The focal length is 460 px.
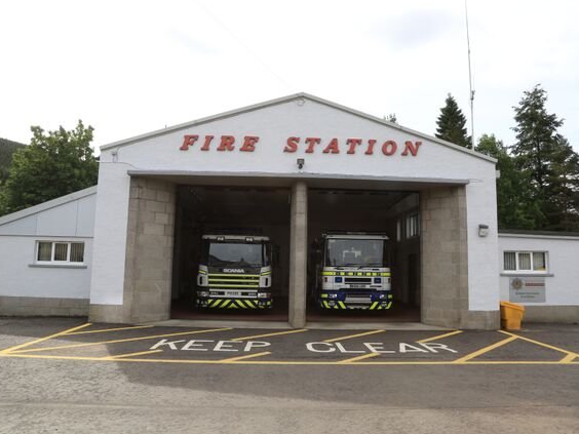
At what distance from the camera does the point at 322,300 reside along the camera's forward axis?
46.0 feet

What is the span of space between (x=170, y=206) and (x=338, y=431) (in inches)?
393

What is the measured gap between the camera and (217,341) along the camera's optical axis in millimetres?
9951

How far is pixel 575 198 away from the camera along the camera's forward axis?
1673 inches

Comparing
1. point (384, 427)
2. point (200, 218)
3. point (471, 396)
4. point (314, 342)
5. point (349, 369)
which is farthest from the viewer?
point (200, 218)

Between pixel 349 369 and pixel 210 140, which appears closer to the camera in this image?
pixel 349 369

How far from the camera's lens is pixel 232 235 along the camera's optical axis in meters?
14.5

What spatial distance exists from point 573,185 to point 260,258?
131 feet

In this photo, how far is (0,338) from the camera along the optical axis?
9.96m

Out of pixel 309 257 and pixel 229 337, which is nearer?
pixel 229 337

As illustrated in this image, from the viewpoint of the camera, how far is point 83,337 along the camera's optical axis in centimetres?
1014

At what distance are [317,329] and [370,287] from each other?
2.61 meters

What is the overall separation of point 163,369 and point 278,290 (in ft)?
54.0

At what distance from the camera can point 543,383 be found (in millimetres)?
6599

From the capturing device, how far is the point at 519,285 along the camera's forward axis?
14336 millimetres

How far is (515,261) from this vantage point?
1466 centimetres

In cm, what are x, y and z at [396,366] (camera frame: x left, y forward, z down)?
(-177, 761, 248)

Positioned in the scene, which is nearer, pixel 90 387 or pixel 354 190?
pixel 90 387

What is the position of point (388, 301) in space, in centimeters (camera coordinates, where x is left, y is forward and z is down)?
(-297, 1383, 252)

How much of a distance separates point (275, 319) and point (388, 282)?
356 cm

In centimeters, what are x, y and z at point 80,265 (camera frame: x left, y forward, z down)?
(629, 1418, 145)

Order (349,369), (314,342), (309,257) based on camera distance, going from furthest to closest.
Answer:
(309,257)
(314,342)
(349,369)

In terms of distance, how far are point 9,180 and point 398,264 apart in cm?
3249
